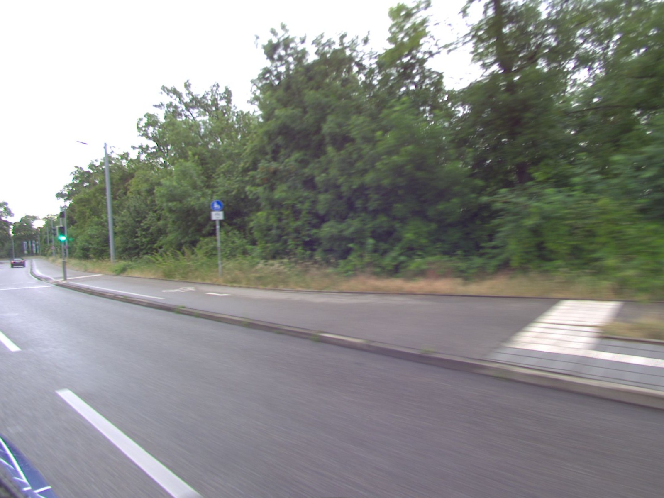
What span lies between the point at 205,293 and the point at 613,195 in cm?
1174

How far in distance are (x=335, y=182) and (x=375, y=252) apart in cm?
276

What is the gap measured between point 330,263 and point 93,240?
1471 inches

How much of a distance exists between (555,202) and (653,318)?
5173 millimetres

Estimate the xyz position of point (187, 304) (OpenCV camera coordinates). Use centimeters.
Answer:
(-374, 140, 1077)

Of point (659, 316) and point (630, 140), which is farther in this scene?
point (630, 140)

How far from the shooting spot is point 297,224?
13.9 m

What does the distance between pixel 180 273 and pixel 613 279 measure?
52.4ft

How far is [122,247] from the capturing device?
30.3 metres

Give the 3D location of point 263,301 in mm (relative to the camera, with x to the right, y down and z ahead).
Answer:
(-1746, 1281, 10542)

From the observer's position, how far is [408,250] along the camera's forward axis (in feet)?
41.6

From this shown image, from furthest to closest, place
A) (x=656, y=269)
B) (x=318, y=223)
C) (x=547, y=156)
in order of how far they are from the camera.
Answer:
(x=547, y=156)
(x=318, y=223)
(x=656, y=269)

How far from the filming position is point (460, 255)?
1402 centimetres

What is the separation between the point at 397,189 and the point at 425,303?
4.81 metres

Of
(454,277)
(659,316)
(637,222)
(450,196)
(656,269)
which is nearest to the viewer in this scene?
(659,316)

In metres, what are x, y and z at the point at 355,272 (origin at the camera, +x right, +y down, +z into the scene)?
(0.70, 0.69, 12.39)

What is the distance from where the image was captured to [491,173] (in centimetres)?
1459

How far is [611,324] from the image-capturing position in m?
5.59

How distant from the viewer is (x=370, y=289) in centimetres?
1059

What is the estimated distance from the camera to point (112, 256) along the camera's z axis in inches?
1150

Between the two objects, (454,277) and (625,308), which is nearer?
(625,308)

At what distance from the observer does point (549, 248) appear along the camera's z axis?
9.75 meters

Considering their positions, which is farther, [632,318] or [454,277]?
[454,277]
